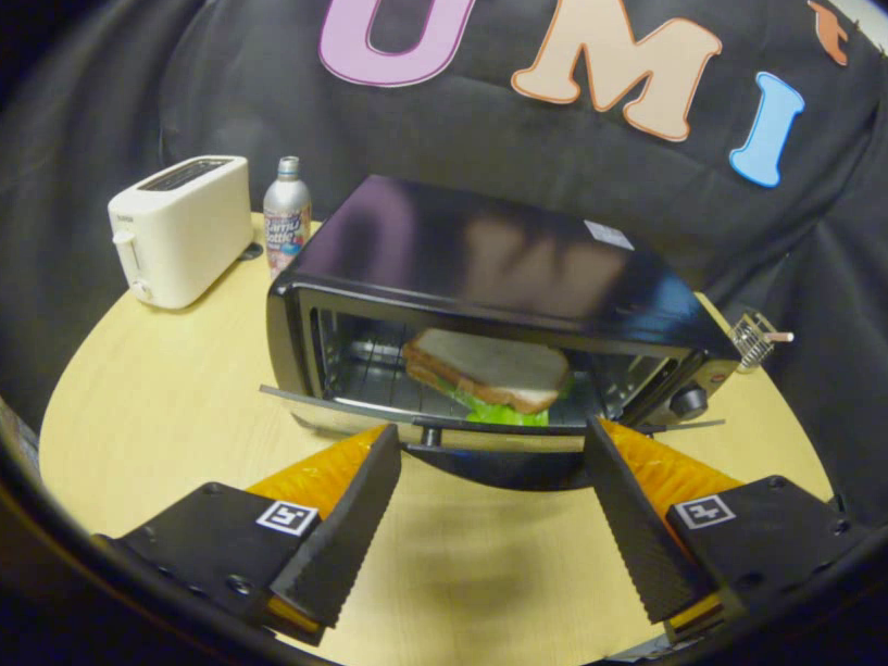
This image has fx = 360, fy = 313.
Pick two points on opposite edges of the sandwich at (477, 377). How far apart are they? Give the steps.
Physical size ≈ 12.1 cm
Edges: (407, 367), (562, 390)
Size in pixels = √((562 - 407)² + (390 - 367)²) = 157 px
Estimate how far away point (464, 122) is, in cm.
53.9
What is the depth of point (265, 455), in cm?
22.1
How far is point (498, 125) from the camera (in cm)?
54.4
